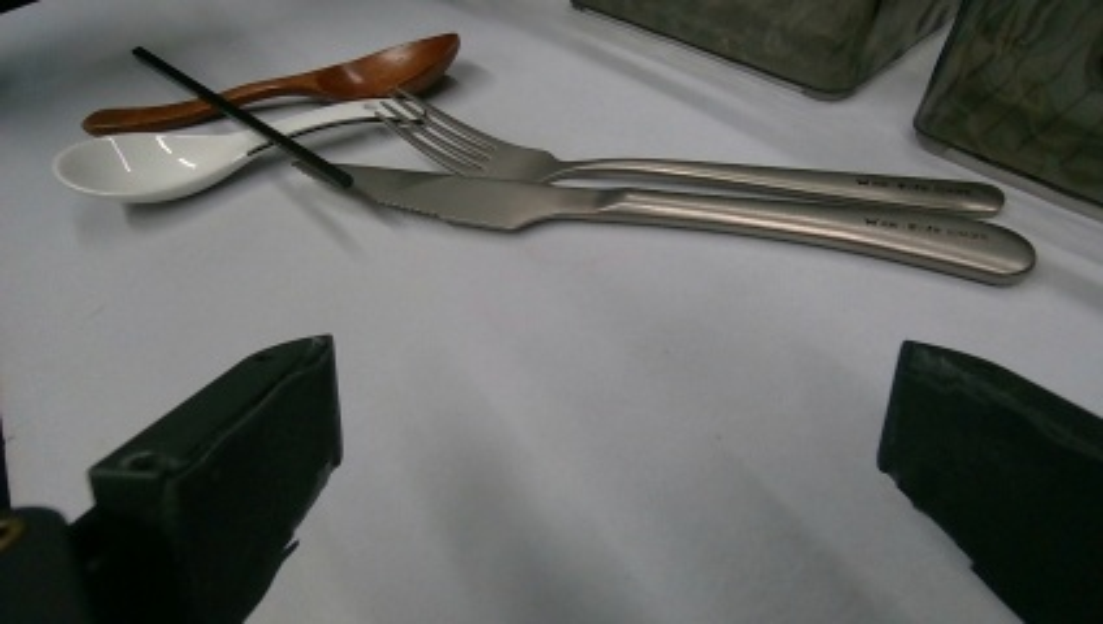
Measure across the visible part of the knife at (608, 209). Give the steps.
Actual size: about 19.9 cm
Edge pixels: (355, 181), (1033, 256)
Size in the image = sqrt((1033 - 355)^2 + (256 - 181)^2) = 682 px
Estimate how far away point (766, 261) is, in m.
0.15
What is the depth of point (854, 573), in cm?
10.5
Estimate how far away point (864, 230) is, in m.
0.15
